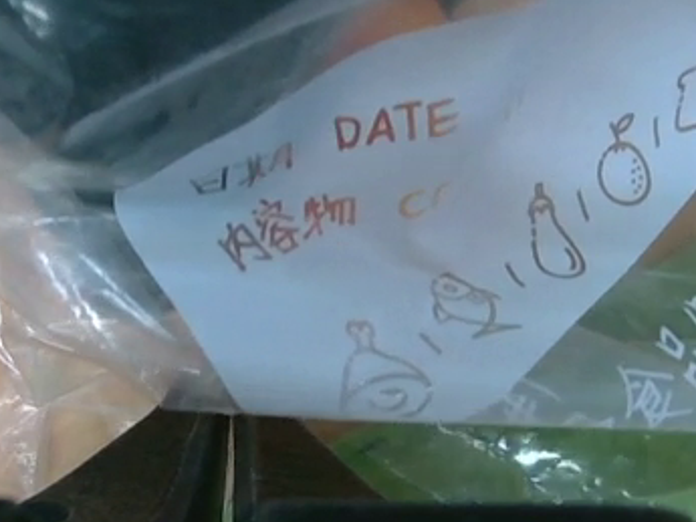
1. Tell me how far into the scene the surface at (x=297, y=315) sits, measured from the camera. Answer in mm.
roughly 115 mm
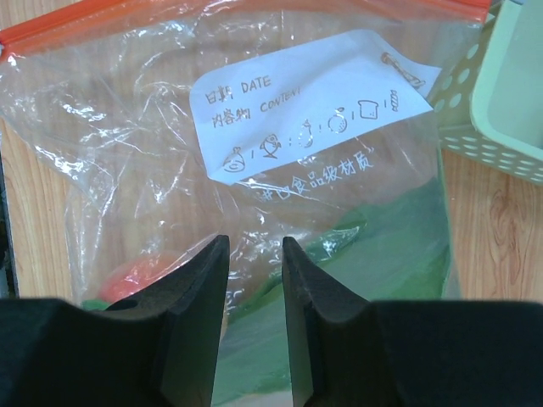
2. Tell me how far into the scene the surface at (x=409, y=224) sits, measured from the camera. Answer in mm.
roughly 180 mm
